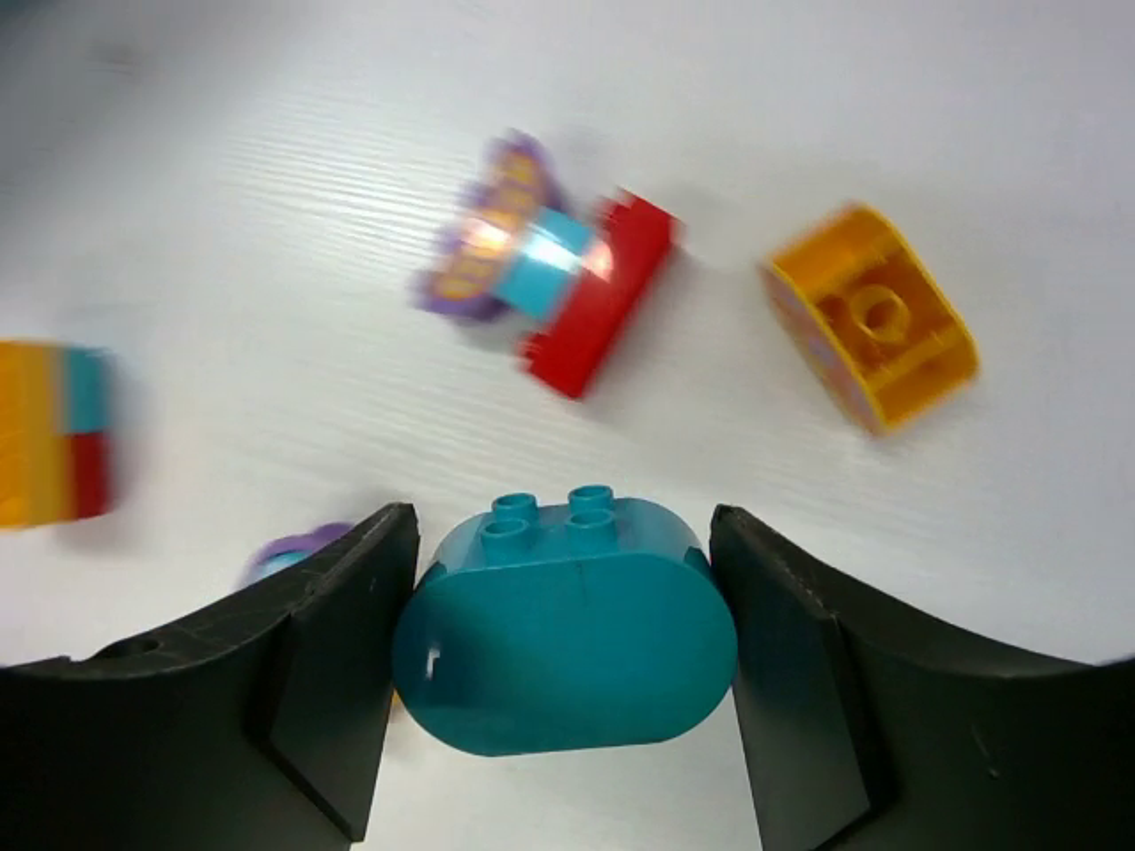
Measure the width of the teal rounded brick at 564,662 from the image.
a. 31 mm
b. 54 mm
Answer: b
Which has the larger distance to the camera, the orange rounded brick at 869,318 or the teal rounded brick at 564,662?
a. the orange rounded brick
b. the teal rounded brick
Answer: a
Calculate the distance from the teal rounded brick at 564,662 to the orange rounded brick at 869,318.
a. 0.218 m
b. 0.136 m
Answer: b
